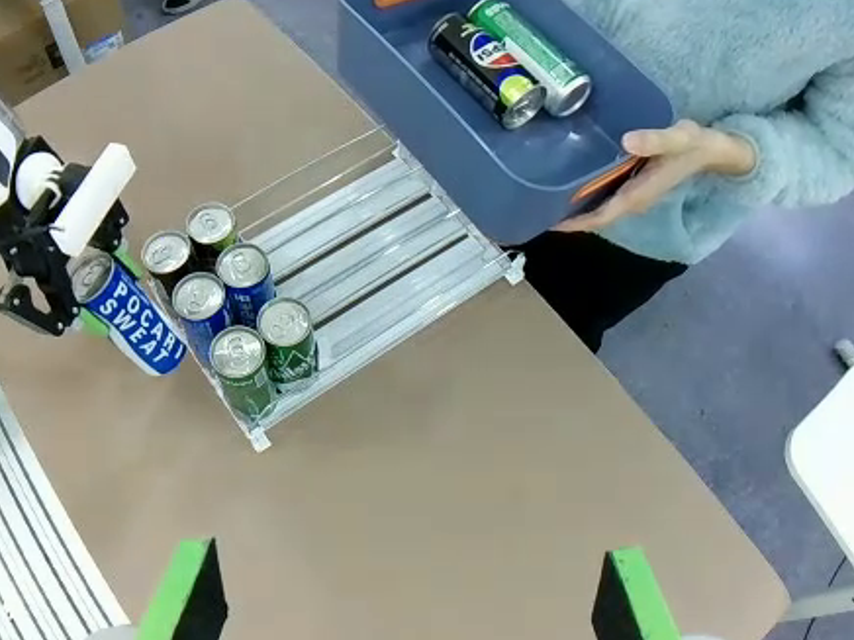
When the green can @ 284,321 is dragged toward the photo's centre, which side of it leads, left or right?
right
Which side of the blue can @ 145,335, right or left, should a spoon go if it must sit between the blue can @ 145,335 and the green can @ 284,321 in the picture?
right
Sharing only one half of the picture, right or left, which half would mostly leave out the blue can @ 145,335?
right
